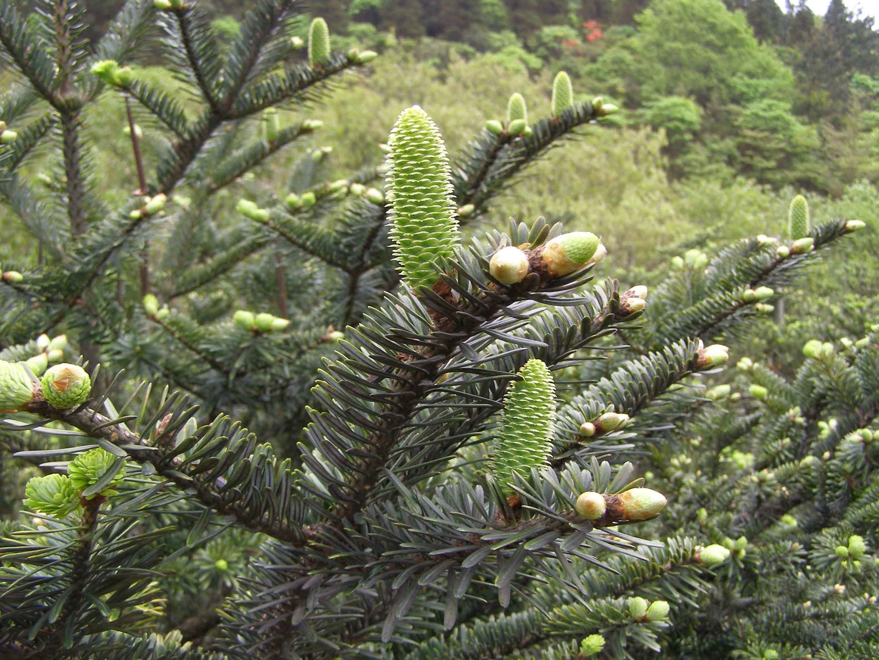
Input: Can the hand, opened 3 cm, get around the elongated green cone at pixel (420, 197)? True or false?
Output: true
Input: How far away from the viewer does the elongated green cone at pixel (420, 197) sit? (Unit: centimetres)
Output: 24.0
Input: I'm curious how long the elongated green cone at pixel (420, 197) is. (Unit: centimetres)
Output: 5.8
